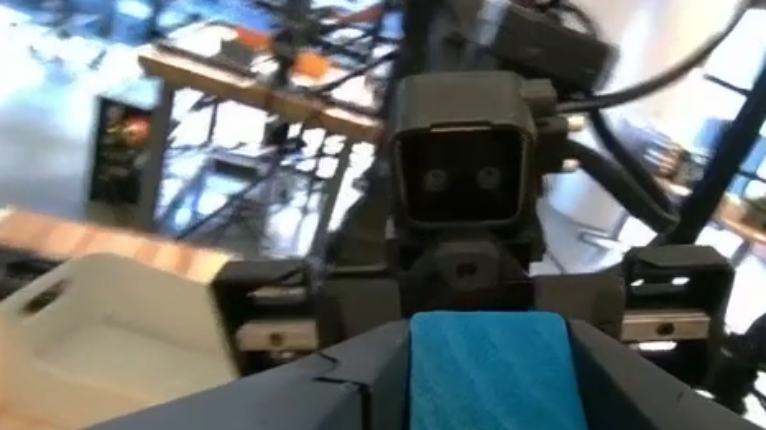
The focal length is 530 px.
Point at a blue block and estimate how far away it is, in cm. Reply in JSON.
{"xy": [495, 401], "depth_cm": 9.1}
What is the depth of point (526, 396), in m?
0.091
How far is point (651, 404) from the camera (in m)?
0.072
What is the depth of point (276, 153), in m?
2.971
